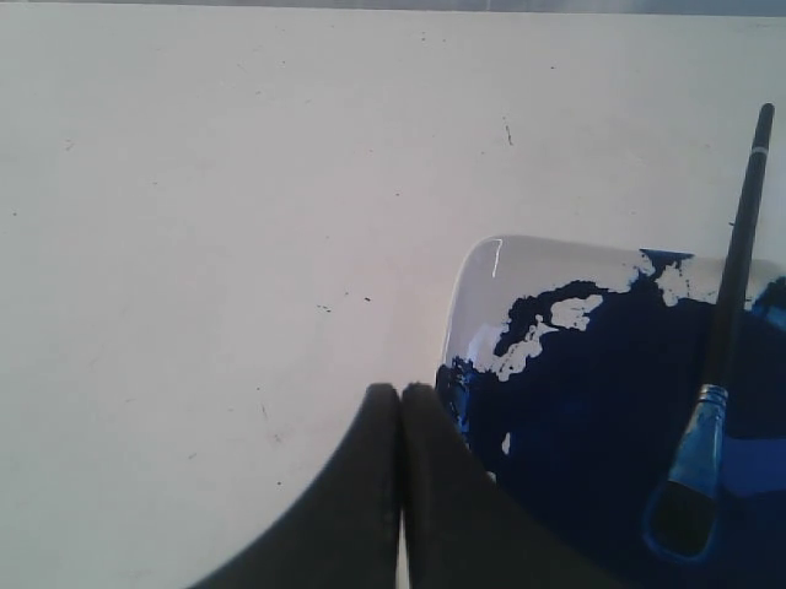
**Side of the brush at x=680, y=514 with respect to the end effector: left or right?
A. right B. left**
A

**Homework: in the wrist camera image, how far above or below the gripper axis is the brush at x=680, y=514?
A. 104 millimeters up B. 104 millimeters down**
B

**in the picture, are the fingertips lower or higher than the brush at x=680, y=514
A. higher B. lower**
A

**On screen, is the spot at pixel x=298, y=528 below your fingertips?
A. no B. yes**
B

